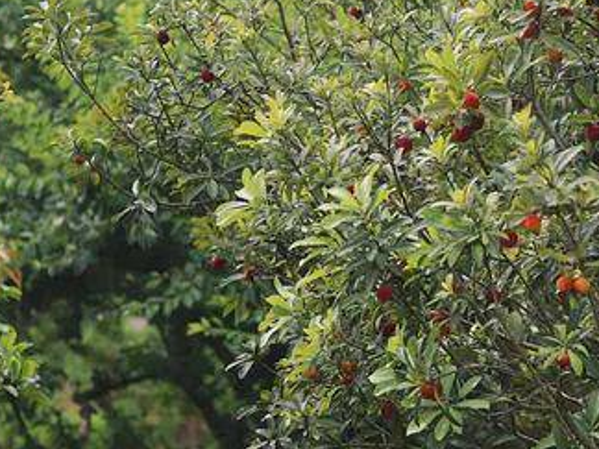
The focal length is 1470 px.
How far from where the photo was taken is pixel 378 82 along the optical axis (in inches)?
199

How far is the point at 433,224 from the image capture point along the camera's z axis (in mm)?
3690

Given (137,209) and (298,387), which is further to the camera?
(137,209)

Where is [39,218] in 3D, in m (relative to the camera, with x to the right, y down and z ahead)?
(-1.81, -0.04, 10.35)

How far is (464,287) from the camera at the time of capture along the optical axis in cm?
406

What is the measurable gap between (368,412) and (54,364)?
681cm

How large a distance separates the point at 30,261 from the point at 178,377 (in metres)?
1.70

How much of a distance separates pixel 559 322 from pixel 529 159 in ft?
2.43

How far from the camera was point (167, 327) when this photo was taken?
35.6 feet

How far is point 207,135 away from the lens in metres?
6.01

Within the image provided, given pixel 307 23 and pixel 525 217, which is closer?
pixel 525 217

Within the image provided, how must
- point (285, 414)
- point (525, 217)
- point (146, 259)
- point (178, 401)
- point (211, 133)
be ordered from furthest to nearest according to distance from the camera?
point (178, 401) → point (146, 259) → point (211, 133) → point (285, 414) → point (525, 217)

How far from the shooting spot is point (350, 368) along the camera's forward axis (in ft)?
14.8

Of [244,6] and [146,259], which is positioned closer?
[244,6]

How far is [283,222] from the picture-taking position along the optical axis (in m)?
4.95

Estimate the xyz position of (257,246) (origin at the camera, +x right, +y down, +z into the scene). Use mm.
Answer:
(-153, 82, 5435)

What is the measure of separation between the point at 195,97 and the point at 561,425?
259cm

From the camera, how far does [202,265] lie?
990 centimetres

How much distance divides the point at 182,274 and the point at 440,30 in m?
5.53

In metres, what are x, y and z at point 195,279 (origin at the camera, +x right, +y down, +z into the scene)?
(-0.71, 0.38, 10.03)

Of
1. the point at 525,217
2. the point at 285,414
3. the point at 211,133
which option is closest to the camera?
the point at 525,217

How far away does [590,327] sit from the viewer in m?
3.95

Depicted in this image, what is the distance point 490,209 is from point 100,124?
9.89 feet
